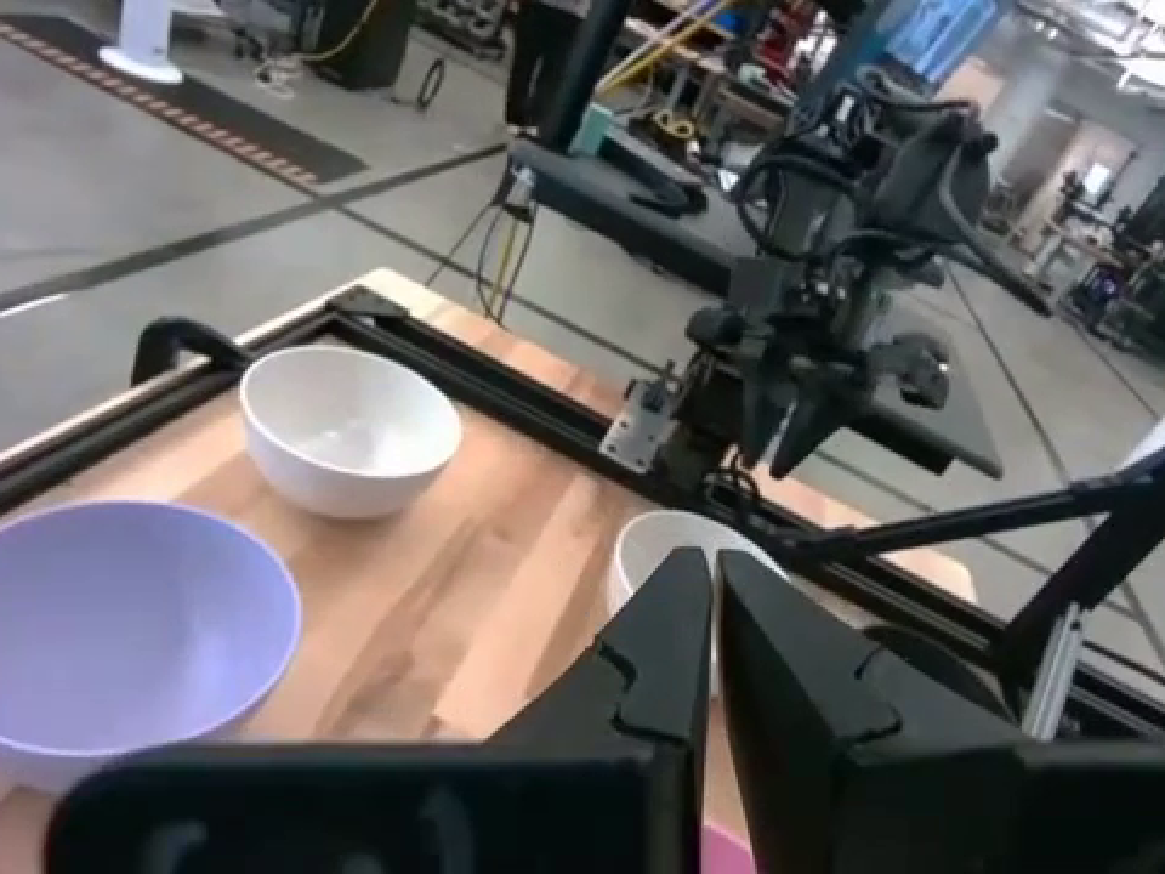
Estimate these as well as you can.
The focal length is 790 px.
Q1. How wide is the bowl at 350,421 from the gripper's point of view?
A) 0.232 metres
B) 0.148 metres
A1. B

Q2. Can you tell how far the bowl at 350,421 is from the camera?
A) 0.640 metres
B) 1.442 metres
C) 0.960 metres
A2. A

